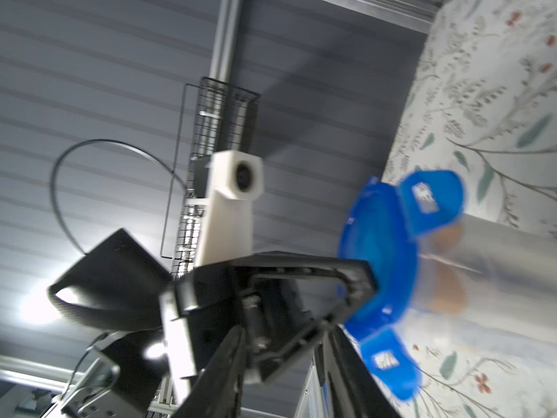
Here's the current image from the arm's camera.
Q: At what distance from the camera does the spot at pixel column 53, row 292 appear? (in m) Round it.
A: 0.15 m.
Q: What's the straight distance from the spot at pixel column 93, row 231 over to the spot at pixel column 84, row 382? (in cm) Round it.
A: 49 cm.
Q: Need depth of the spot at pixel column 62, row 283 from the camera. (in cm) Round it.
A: 15 cm.
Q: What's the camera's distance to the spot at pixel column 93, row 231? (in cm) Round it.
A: 58 cm.
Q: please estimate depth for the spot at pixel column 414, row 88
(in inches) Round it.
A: 16 in.
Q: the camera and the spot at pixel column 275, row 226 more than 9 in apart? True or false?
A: True.
